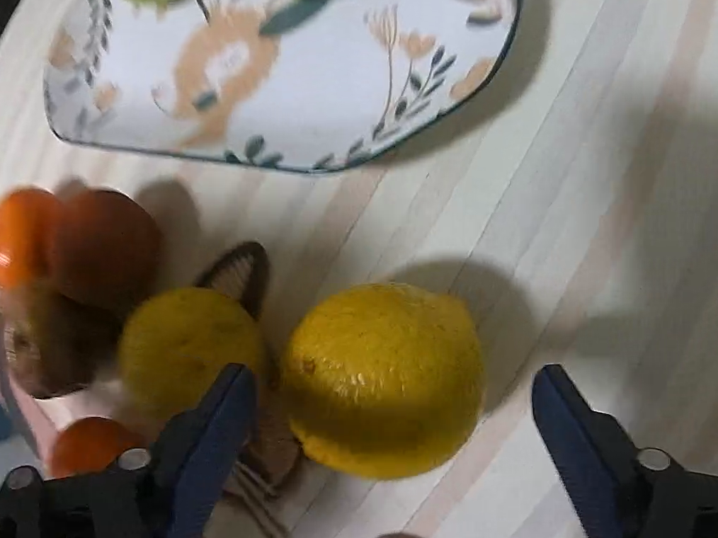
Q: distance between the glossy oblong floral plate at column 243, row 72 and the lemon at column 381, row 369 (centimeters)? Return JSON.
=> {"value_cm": 15.0}
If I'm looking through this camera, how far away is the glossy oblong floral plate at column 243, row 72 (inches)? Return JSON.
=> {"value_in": 7.2}
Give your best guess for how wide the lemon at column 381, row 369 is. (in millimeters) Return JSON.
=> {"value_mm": 56}
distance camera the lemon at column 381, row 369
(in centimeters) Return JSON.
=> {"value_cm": 11.0}
